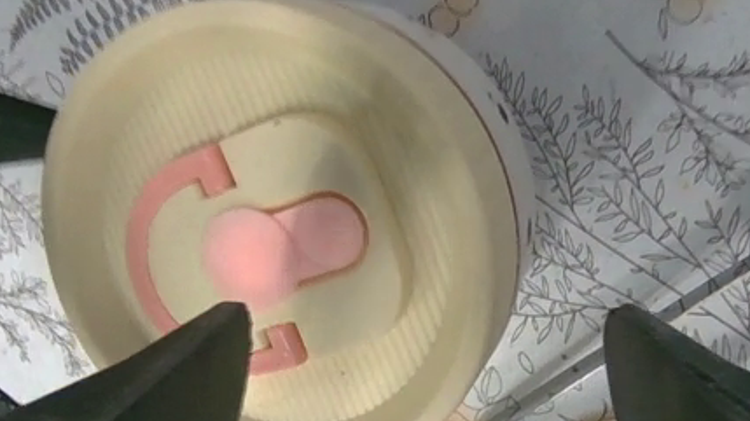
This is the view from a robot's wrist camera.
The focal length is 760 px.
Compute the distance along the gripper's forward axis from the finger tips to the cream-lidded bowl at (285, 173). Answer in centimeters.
3.1 cm
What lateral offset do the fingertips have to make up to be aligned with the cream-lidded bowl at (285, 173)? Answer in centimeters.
left 3.0 cm
